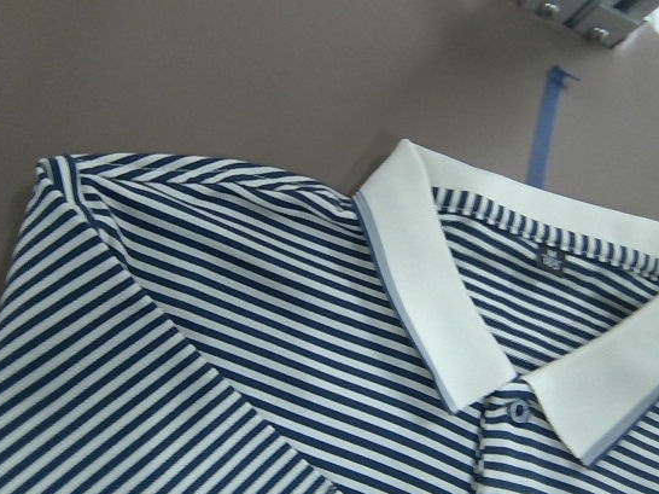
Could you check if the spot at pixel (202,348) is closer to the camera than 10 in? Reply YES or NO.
YES.
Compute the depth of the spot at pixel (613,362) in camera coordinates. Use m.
The camera is 0.261 m from the spot at pixel (613,362).
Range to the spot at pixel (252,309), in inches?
Looks like 8.8 in.
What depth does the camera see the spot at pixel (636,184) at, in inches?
About 12.3 in from the camera.
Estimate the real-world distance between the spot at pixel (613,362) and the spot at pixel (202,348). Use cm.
Looks like 18.6 cm.
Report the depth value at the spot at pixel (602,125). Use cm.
It's about 31.6 cm away.
